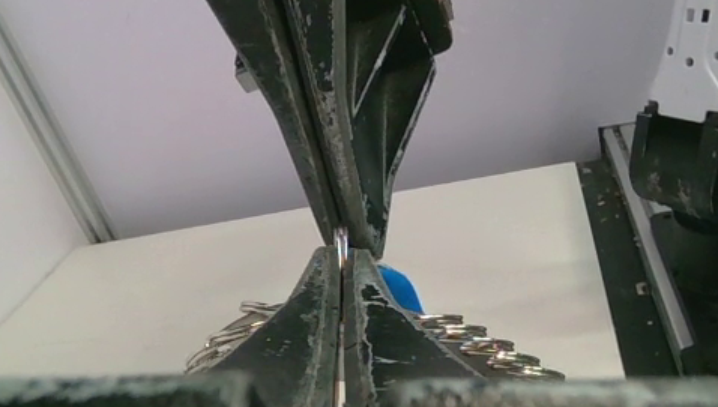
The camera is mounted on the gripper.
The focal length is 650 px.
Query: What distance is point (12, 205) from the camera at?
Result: Around 33.2 in.
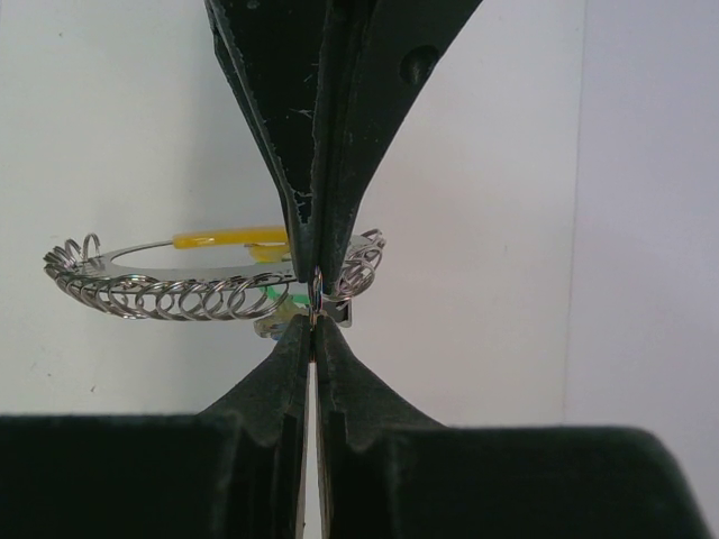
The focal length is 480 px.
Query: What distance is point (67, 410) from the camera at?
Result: Around 10.8 in.
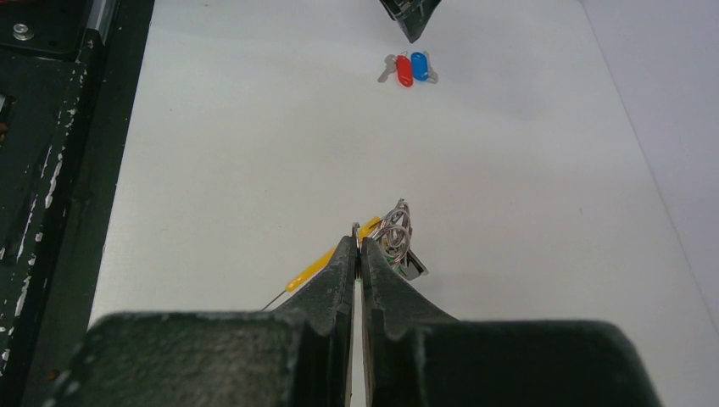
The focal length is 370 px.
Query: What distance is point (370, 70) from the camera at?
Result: Around 17.5 in.
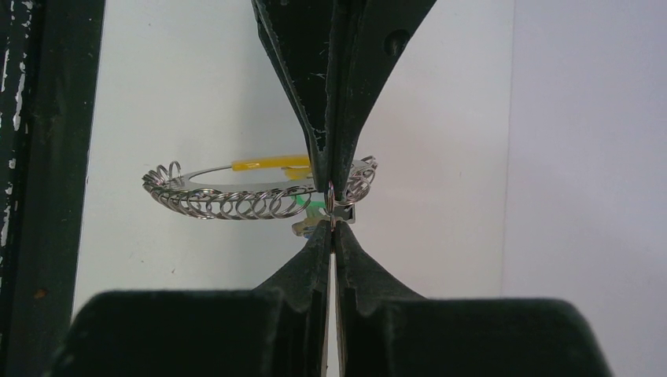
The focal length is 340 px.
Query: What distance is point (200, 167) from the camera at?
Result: Around 12.2 in.
